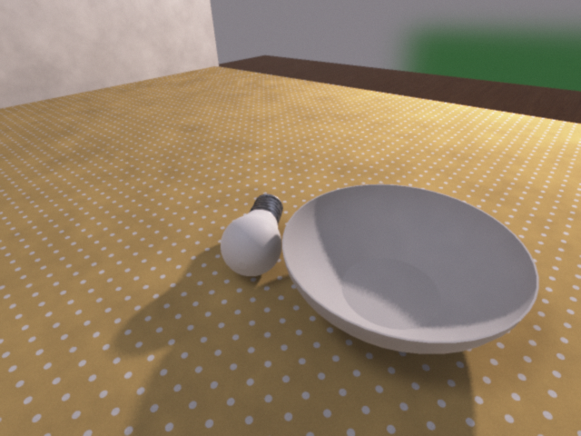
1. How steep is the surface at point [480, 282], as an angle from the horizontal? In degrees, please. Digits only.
41
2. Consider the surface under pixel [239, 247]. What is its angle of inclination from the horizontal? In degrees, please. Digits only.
56
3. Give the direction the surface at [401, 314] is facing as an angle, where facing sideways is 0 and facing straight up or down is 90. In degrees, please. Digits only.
90
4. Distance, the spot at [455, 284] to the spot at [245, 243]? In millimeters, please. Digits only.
143
